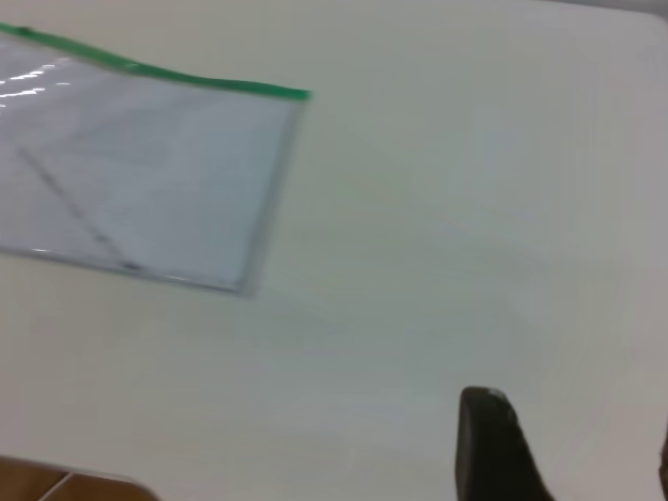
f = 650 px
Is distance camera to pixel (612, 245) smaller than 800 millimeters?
Yep
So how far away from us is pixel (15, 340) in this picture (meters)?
Roughly 0.505 meters
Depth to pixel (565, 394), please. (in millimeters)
Roughly 491 millimeters
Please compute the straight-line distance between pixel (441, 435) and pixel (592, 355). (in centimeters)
Roughly 13.7 centimeters
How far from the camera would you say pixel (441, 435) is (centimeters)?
Roughly 47.4 centimeters
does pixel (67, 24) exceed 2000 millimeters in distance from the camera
Nope
